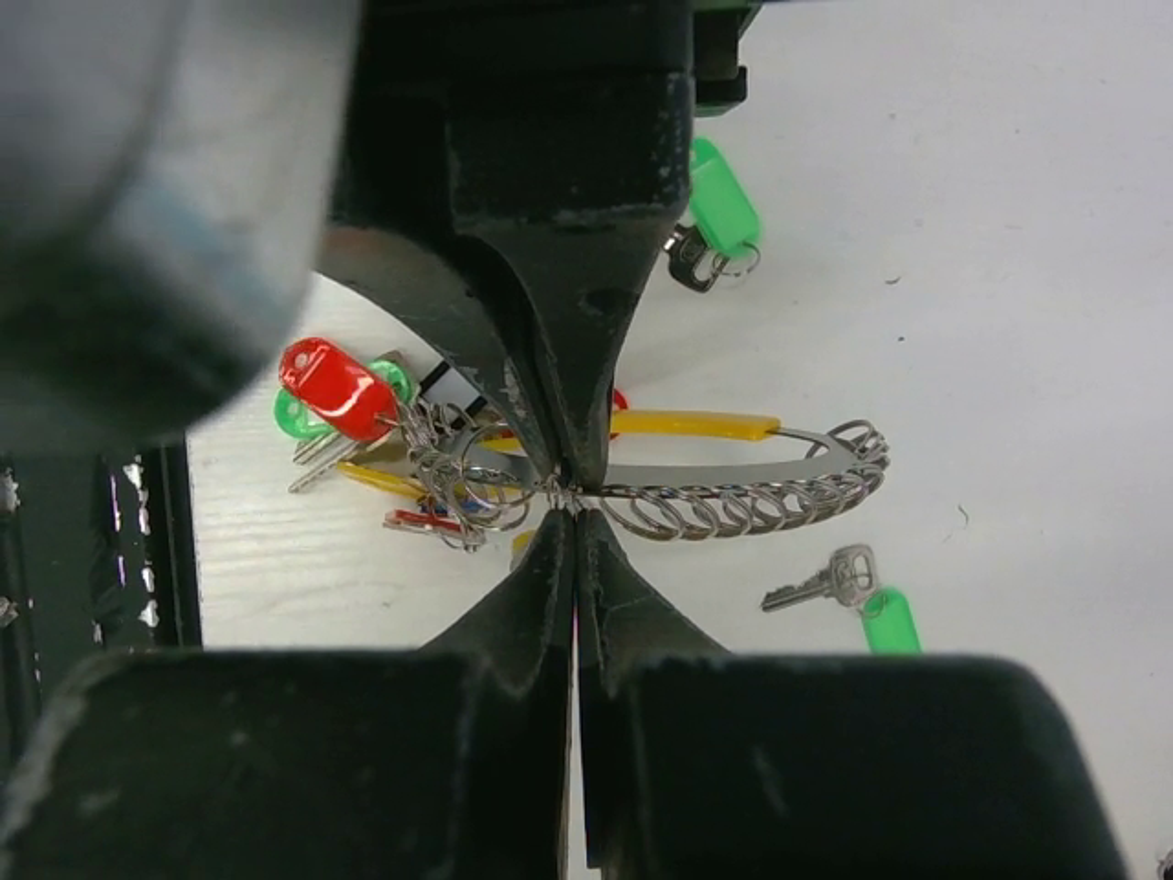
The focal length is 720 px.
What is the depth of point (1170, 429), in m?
0.322
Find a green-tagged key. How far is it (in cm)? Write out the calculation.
Pixel: (723, 211)
Opposite edges: (692, 214), (741, 185)
Size in the image = √((741 - 692)² + (214 - 185)²) = 57 px
Actual size ≈ 2.2 cm
Distance from the camera = focal length · actual size / size in the image = 720 · 2.2 / 57 = 27.8 cm
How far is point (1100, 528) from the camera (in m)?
0.320
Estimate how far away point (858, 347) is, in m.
0.289
